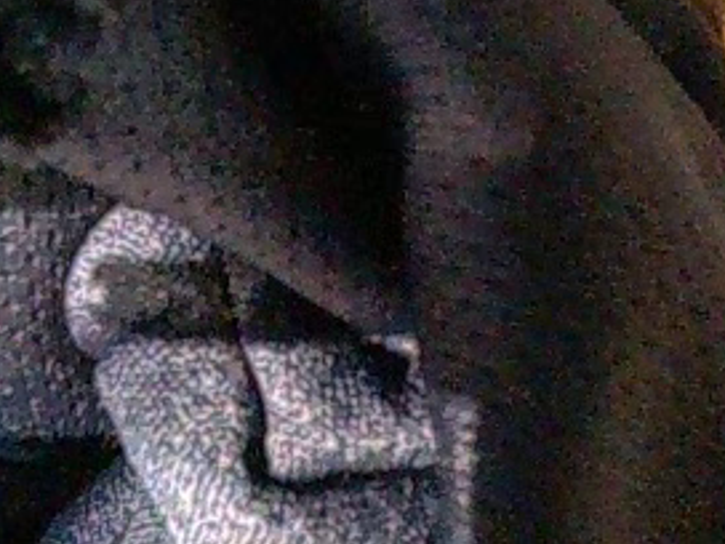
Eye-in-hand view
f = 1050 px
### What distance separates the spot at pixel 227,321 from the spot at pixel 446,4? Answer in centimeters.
2.7 centimeters

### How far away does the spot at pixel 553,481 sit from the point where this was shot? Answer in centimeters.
6.3 centimeters

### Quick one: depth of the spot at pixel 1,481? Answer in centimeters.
8.2 centimeters

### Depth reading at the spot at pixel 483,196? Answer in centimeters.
6.4 centimeters

